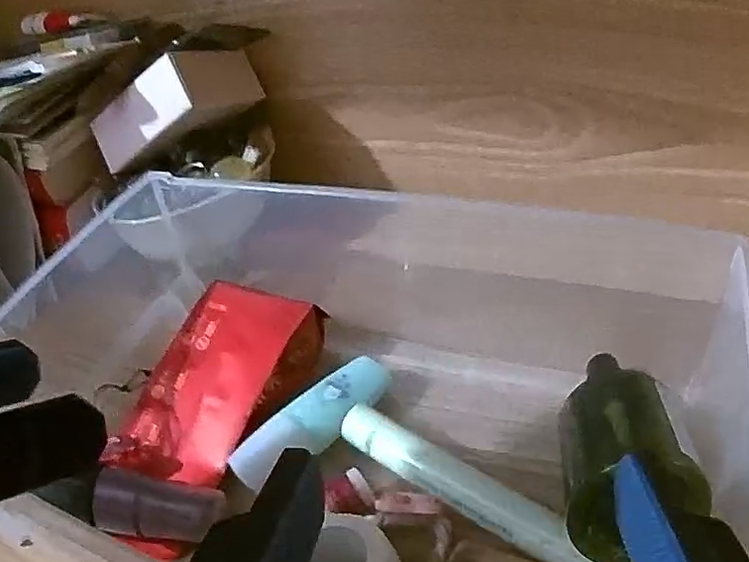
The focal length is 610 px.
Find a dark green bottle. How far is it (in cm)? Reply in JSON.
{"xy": [616, 416], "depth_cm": 17.6}
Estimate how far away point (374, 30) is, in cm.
29.8
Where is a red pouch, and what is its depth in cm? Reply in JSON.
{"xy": [242, 354], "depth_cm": 23.6}
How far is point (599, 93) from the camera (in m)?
0.291
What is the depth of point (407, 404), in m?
0.248
